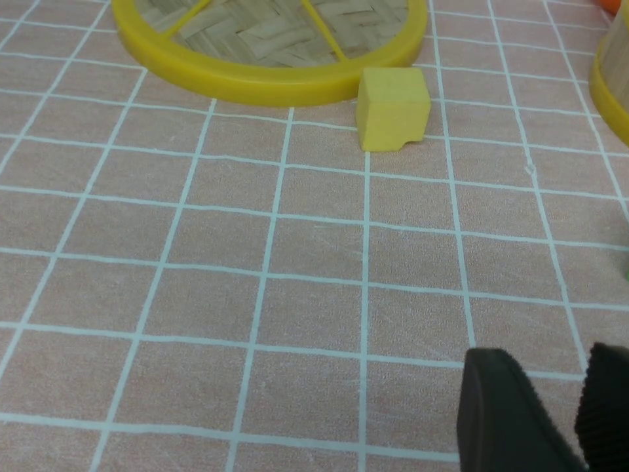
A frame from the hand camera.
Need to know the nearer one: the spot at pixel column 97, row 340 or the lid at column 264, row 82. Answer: The spot at pixel column 97, row 340 is closest.
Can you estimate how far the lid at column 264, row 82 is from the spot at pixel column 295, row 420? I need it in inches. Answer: approx 8.3 in
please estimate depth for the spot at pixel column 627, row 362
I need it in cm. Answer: I'd say 10.6 cm.
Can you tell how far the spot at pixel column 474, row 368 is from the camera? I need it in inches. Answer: Maybe 4.2 in.
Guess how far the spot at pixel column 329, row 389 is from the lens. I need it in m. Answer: Close to 0.246 m.
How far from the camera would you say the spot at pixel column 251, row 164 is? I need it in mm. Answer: It's about 337 mm away.
